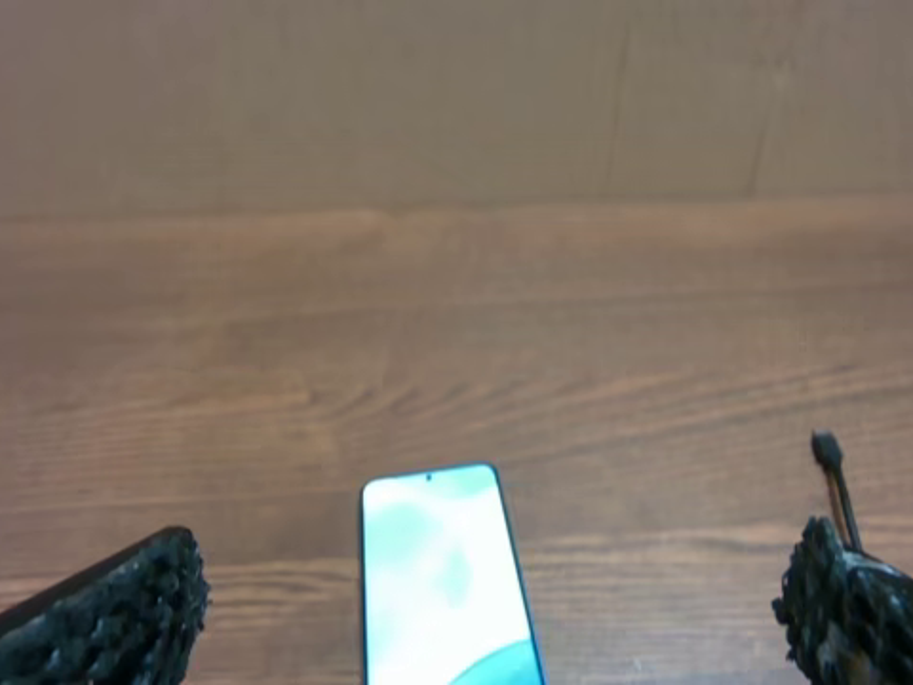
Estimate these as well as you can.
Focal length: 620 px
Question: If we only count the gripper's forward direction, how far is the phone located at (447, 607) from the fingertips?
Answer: 12.7 centimeters.

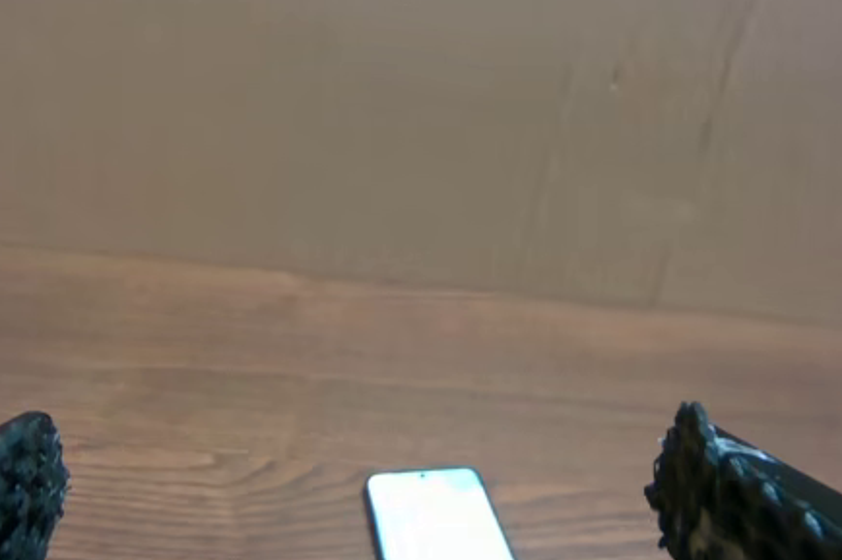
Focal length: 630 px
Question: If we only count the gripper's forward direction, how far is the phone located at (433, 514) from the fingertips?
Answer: 19.1 centimeters.

